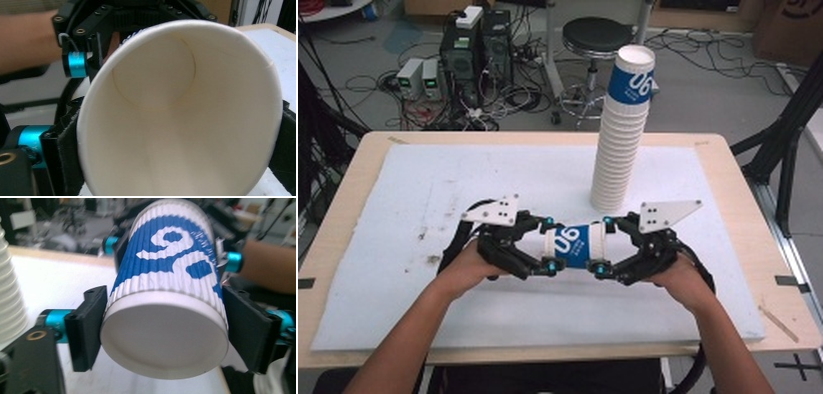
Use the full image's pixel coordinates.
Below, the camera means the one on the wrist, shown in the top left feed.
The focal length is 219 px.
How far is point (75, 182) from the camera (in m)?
0.087
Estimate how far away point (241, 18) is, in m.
1.845
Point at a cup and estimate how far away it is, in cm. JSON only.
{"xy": [178, 120], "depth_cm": 16.3}
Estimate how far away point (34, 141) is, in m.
0.081
